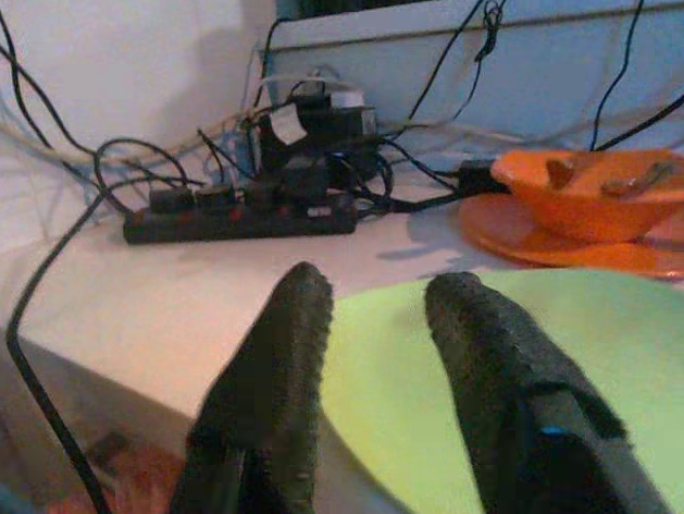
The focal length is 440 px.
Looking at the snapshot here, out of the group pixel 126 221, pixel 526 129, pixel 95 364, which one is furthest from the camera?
pixel 526 129

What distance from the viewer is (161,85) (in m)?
0.58

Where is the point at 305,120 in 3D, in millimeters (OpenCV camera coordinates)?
(-50, -187, 602)

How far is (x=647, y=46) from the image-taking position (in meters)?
0.47

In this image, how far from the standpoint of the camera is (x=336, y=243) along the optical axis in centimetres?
43.2

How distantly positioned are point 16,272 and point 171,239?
14.2 cm

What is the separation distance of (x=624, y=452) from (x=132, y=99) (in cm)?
62.2

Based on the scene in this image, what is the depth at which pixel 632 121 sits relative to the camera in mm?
505

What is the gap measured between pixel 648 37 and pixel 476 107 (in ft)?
0.64

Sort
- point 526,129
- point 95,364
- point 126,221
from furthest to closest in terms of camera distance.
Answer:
point 526,129, point 126,221, point 95,364

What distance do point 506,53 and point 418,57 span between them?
0.12 metres

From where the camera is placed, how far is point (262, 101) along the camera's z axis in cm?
72.9

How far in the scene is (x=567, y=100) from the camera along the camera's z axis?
532 millimetres

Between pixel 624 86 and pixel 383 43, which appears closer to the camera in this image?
pixel 624 86

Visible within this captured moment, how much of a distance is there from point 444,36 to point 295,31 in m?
0.24

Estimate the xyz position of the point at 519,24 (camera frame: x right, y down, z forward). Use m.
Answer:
(0.216, -0.282, 0.527)

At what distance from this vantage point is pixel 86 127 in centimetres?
51.1

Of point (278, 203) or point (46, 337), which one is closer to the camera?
point (46, 337)

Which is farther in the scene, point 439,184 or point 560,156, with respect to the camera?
point 439,184

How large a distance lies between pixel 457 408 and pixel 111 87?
588 mm

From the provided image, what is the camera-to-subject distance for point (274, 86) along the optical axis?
72.3 centimetres

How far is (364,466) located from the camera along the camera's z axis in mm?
167

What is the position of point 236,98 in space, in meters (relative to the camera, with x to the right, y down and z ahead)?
(-0.167, -0.250, 0.694)
